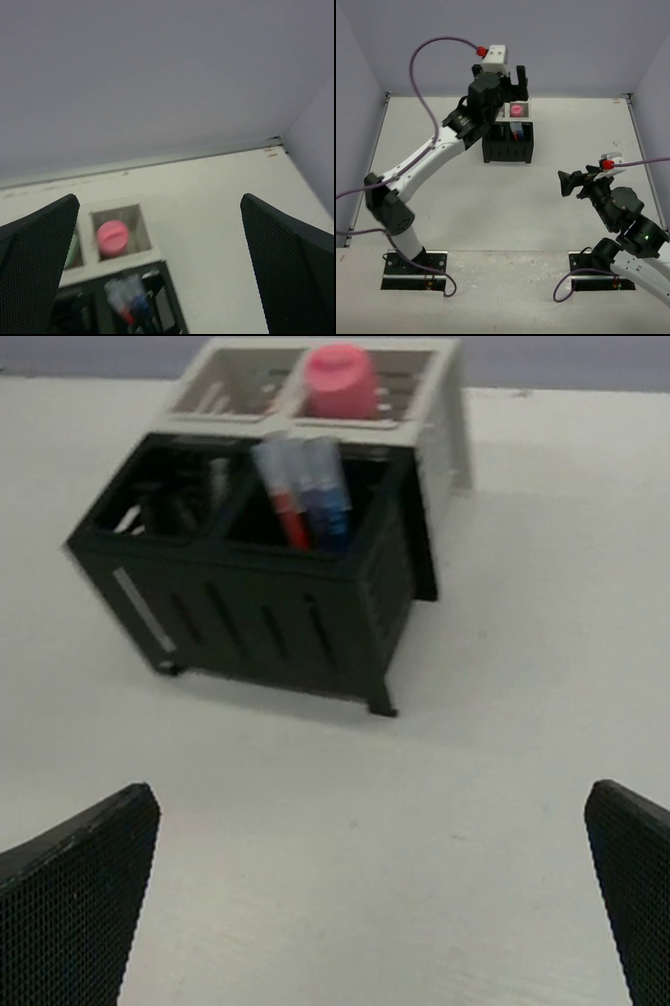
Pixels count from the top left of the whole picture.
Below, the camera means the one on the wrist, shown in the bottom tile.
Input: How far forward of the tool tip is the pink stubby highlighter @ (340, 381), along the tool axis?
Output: 13.6 inches
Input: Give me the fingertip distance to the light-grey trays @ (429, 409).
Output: 14.1 inches
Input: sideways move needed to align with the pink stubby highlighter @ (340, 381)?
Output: left by 0.9 inches
